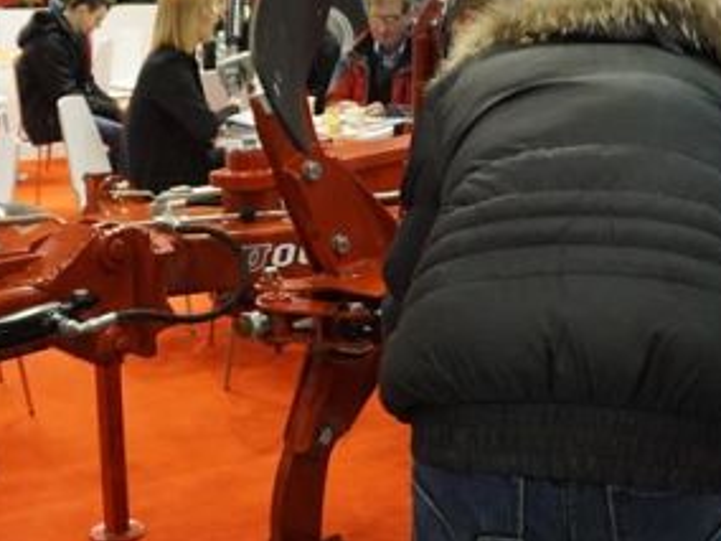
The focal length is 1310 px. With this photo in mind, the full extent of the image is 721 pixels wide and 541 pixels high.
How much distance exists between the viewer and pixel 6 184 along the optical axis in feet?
16.1

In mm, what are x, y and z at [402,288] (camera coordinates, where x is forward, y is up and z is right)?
(1555, -21, 51)

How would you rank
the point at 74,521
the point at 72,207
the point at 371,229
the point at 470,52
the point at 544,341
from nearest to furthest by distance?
the point at 544,341, the point at 470,52, the point at 371,229, the point at 74,521, the point at 72,207

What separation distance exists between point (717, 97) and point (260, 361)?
3.47 metres

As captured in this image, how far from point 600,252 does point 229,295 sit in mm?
1274

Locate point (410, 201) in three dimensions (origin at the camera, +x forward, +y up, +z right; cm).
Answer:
(155, 8, 6)

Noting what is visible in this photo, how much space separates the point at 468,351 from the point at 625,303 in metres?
0.16

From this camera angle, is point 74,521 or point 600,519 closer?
point 600,519

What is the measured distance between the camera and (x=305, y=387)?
2.26 meters

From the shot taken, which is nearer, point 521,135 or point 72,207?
point 521,135

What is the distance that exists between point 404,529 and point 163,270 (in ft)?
4.35

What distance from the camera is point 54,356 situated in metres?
4.81

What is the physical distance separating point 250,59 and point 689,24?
0.85m

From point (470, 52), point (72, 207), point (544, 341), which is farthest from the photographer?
point (72, 207)

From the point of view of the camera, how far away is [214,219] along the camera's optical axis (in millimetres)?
2514

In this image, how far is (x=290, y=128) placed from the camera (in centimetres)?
211

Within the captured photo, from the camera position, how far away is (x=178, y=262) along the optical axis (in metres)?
2.35

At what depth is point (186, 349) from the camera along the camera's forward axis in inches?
191

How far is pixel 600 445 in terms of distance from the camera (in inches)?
51.2

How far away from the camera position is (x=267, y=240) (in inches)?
96.2

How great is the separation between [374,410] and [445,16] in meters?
1.29

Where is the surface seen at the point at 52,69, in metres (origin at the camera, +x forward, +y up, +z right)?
(5.39, 0.82, -1.24)

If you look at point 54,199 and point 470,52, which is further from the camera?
point 54,199
